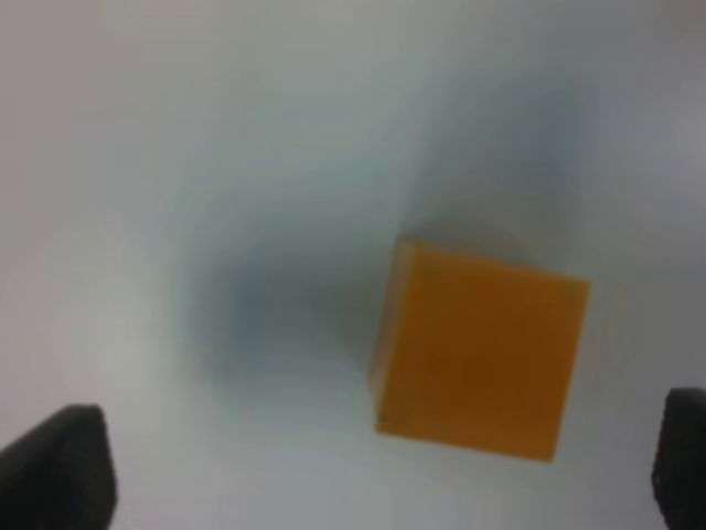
Operator: Quick one: the spot at column 639, row 165 or the orange cube at pixel column 481, row 354, which is farther out from the camera?
1) the spot at column 639, row 165
2) the orange cube at pixel column 481, row 354
Robot: 1
Operator: Quick check: how far is the orange cube at pixel column 481, row 354 from the spot at column 173, row 173?
1) 97 mm
2) 200 mm
Robot: 1
Operator: Which sits closer to the camera, the spot at column 640, row 257 or the spot at column 480, row 269, in this frame?
1) the spot at column 480, row 269
2) the spot at column 640, row 257
Robot: 1
Operator: closer one? the spot at column 413, row 303 / the spot at column 173, row 173
1) the spot at column 173, row 173
2) the spot at column 413, row 303
Robot: 2
Operator: Let me know the depth of the spot at column 180, row 362.
1) 682 mm
2) 98 mm
3) 357 mm
4) 187 mm
Robot: 4
Operator: What's the spatial distance between the spot at column 480, row 269 and the spot at column 366, row 501?
1) 53 mm
2) 86 mm
Robot: 2
